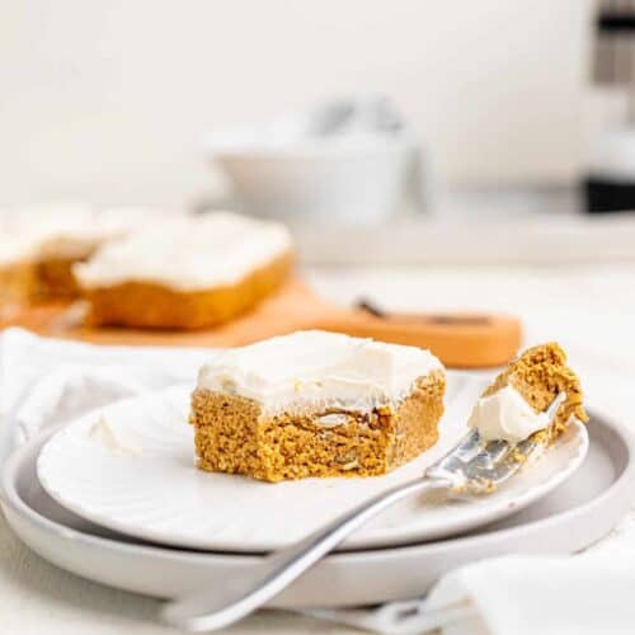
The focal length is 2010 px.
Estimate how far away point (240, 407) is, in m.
0.647
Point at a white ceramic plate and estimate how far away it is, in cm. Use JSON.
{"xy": [250, 504], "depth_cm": 61.4}
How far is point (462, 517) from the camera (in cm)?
58.1
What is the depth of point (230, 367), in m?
0.648
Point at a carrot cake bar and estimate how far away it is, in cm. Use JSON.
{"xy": [315, 408], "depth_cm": 64.7}
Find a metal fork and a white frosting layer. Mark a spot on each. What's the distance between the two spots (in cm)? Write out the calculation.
Metal fork: pixel (299, 556), depth ≈ 55.4 cm
White frosting layer: pixel (318, 371), depth ≈ 64.7 cm
Gap in the image plane ≈ 4.9 cm
Depth gap = 64.7 - 55.4 = 9.3 cm
Total distance = sqrt(gap in the image plane^2 + depth gap^2) = sqrt(4.9^2 + 9.3^2) = 10.5 cm
